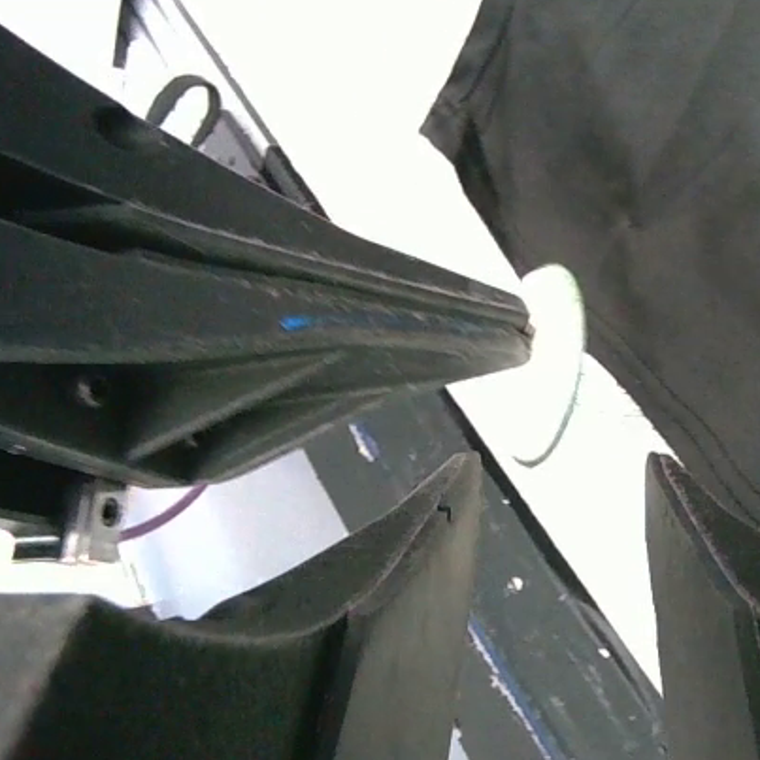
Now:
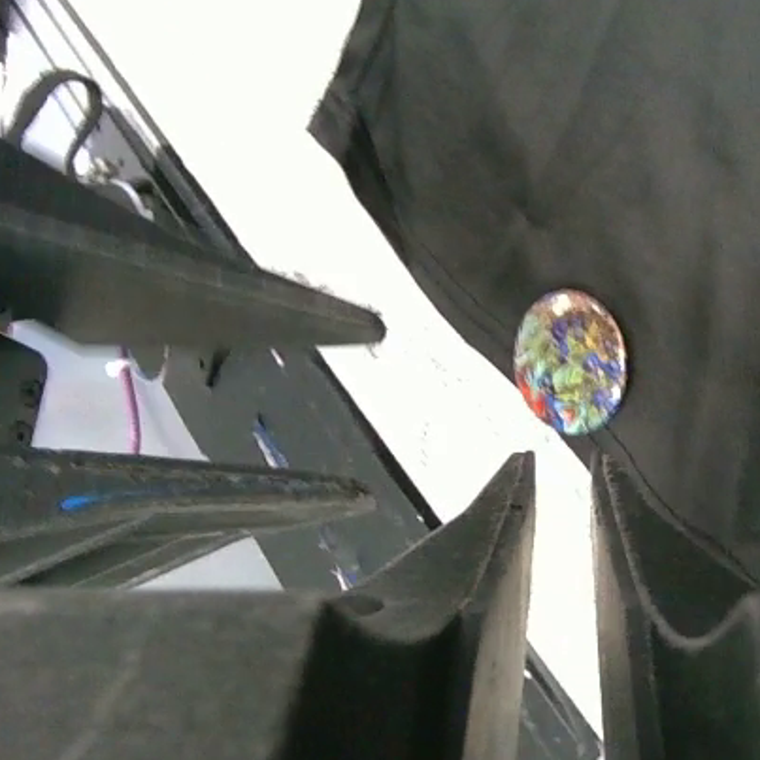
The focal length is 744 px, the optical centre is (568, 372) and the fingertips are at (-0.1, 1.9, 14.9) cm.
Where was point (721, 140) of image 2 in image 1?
out of view
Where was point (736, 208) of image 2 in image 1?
out of view
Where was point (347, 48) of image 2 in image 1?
[462, 57]
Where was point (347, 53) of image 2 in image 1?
[461, 62]
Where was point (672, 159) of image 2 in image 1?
out of view
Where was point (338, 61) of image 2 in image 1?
[452, 69]
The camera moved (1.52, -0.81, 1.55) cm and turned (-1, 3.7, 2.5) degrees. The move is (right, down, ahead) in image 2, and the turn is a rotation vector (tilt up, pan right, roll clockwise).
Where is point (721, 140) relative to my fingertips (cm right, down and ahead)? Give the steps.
In image 1: out of view, so can't triangulate
Estimated depth ≈ 19.2 cm
Right of the camera = (x - centre x) × depth / focal length = (721 - 568) × 19.2 / 744 = 3.9 cm
Down from the camera = (y - centre y) × depth / focal length = (140 - 372) × 19.2 / 744 = -6.0 cm
From the fingertips = (right, down, depth) - fingertips = (3.9, -6.0, 19.2) - (-0.1, 1.9, 14.9) = (4.0, -7.9, 4.3) cm
Between the fingers? no
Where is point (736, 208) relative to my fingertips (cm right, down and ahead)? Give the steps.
In image 1: out of view, so can't triangulate
Estimated depth ≈ 19.1 cm
Right of the camera = (x - centre x) × depth / focal length = (736 - 568) × 19.1 / 744 = 4.3 cm
Down from the camera = (y - centre y) × depth / focal length = (208 - 372) × 19.1 / 744 = -4.2 cm
From the fingertips = (right, down, depth) - fingertips = (4.3, -4.2, 19.1) - (-0.1, 1.9, 14.9) = (4.4, -6.1, 4.2) cm
Between the fingers? no
